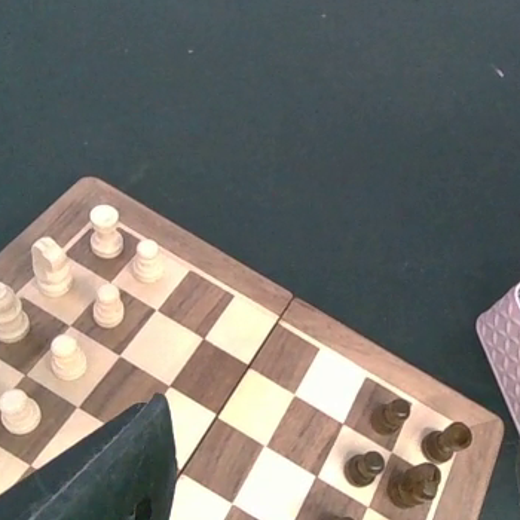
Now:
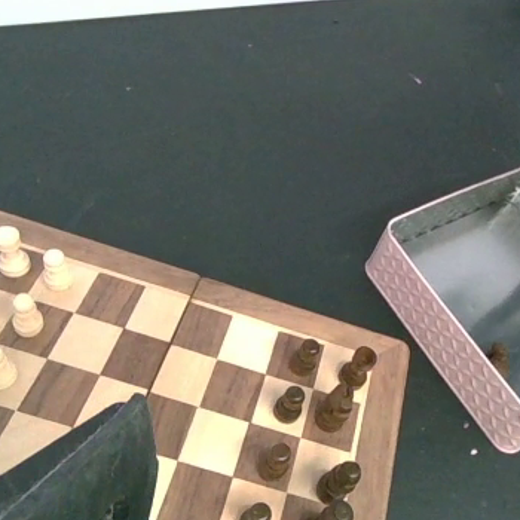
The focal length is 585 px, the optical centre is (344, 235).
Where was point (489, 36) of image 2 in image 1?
out of view
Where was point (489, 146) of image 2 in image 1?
out of view
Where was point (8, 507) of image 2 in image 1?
on the gripper
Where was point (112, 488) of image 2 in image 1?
on the gripper
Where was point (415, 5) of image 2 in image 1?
out of view
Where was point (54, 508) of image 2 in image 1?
on the gripper
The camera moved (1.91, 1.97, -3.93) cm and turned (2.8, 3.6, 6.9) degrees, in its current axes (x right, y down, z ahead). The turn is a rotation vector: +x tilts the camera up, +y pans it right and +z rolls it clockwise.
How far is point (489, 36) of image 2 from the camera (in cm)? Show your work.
Match in image 1: out of view, so can't triangulate
Depth by eye ~ 71.5 cm
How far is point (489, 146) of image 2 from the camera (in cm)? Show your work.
Match in image 1: out of view, so can't triangulate
Depth by eye ~ 57.8 cm
